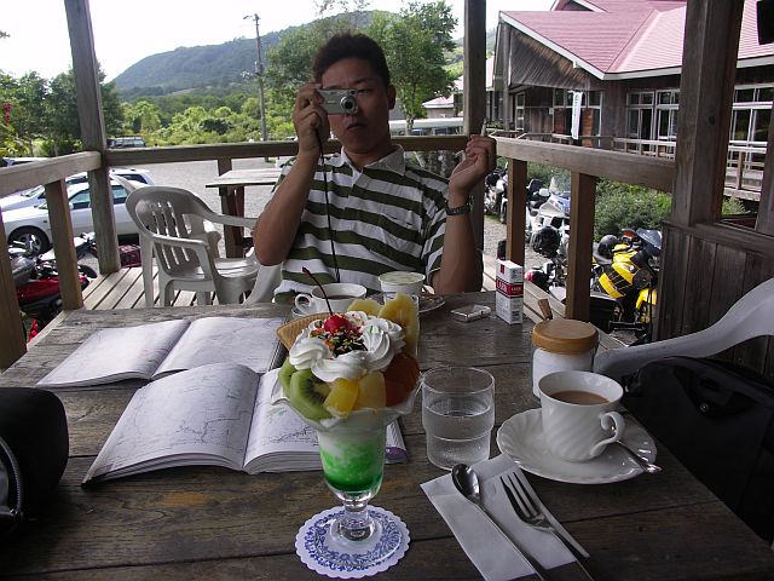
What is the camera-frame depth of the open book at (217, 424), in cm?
69.9
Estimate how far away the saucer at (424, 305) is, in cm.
112.3
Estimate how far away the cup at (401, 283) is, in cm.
111.6
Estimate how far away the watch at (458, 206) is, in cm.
127.8
